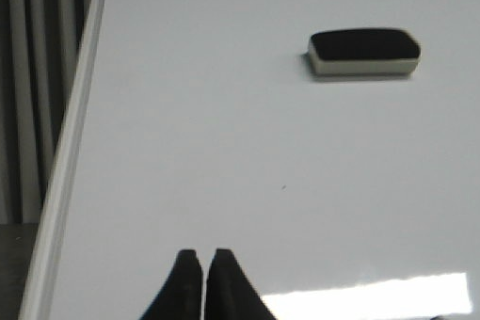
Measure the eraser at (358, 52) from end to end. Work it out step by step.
Real size ~ 11.8 cm
Edges: (307, 53), (420, 52)
Apparent size = sqrt((420 - 307)**2 + (53 - 52)**2) = 113 px
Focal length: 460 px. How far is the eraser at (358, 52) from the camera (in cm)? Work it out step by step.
Distance = focal length * real size / apparent size = 460 * 11.8 / 113 = 48.0 cm
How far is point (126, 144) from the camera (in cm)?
41.9
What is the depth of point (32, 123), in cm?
88.6
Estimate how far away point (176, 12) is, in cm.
59.4
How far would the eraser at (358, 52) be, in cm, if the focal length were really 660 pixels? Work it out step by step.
Distance = focal length * real size / apparent size = 660 * 11.8 / 113 = 68.9 cm
